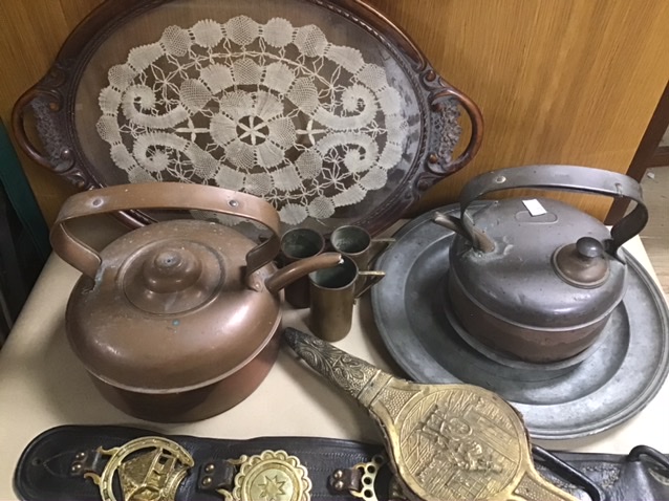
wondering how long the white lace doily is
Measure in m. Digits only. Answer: 0.365
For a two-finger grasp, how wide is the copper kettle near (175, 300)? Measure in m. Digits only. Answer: 0.298
